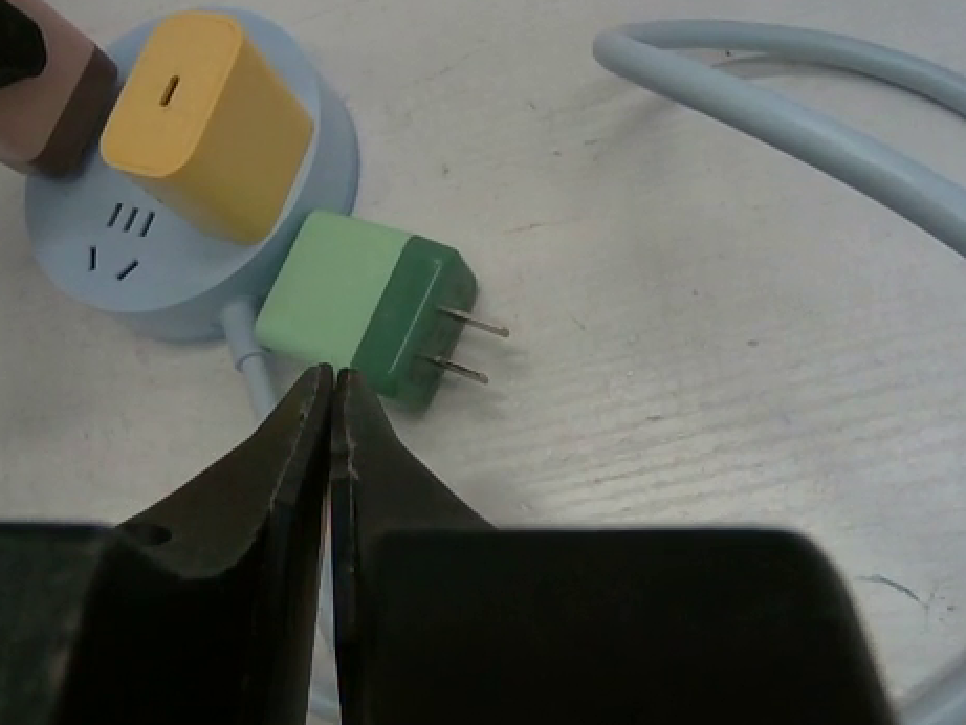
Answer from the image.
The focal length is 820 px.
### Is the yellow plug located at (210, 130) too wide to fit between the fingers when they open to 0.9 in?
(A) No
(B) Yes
B

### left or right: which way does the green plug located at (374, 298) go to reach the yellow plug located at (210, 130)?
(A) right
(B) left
B

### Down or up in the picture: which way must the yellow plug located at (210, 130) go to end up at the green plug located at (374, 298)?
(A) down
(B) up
A

